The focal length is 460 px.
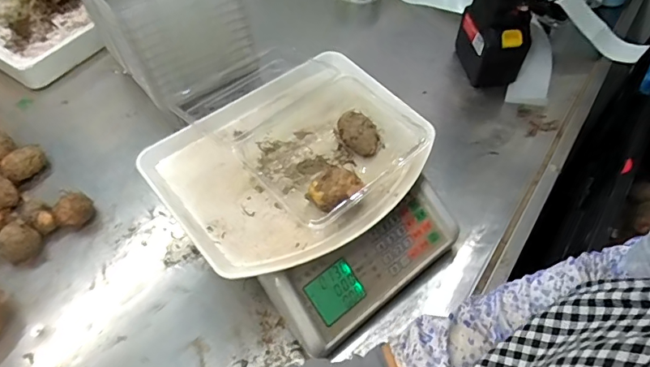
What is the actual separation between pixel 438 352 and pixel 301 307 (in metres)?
0.178

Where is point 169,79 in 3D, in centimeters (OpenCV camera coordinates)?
(-21.1, -14.2, 63.5)

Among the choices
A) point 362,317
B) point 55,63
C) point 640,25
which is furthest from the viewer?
point 640,25

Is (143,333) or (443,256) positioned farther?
(443,256)

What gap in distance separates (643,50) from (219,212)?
27.30 inches

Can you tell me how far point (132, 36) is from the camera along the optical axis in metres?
0.587

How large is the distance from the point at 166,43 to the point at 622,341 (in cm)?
57.0

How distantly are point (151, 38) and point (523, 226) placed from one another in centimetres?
52.7

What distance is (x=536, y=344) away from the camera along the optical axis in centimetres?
28.7

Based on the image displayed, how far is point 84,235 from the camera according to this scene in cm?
61.7

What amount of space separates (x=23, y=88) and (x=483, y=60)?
2.465 feet

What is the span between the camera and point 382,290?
533mm

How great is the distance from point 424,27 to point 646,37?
604 millimetres

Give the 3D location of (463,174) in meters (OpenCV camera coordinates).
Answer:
(0.202, -0.014, 0.669)

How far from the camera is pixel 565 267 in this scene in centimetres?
37.5

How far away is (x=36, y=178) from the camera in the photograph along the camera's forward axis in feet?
2.188

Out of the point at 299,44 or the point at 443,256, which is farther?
the point at 299,44

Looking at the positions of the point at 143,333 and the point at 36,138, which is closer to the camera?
the point at 143,333

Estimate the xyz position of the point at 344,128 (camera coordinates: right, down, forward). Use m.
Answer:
(0.022, -0.063, 0.531)

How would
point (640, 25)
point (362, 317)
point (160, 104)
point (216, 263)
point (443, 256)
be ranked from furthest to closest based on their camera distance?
point (640, 25), point (160, 104), point (443, 256), point (362, 317), point (216, 263)

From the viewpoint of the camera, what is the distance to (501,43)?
68.2 cm

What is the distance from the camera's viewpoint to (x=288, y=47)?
1.072 meters

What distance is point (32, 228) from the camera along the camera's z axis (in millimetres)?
591
